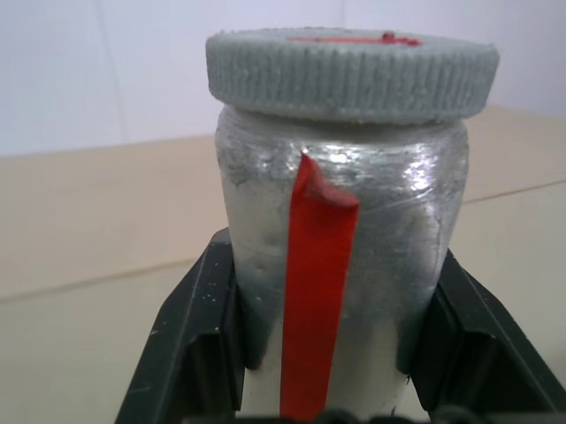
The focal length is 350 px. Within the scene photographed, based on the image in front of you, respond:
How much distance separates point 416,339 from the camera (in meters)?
0.068

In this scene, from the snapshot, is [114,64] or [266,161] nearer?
[266,161]

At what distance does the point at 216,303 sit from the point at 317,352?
2.0 cm

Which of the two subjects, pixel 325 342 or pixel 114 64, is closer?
pixel 325 342

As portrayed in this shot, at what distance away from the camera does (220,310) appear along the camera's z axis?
2.36 inches

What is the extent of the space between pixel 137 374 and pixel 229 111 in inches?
1.81

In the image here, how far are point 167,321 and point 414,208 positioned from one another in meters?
0.046

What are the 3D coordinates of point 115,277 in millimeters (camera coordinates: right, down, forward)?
(-110, 42, 223)

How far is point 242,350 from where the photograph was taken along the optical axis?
2.77 inches

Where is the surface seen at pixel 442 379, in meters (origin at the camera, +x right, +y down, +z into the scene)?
(0.029, 0.031, 0.063)

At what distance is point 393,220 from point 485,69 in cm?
2.8

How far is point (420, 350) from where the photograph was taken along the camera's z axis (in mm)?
69

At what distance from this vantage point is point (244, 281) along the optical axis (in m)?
0.064

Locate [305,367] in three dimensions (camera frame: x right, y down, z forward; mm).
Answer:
(4, 29, 64)

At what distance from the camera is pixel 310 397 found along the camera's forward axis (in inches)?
2.67

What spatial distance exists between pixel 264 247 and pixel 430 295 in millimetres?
32

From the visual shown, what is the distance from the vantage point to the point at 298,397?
0.068 meters

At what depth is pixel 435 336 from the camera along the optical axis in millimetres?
64

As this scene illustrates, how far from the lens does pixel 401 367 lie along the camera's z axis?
0.070m

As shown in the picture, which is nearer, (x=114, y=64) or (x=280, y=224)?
(x=280, y=224)
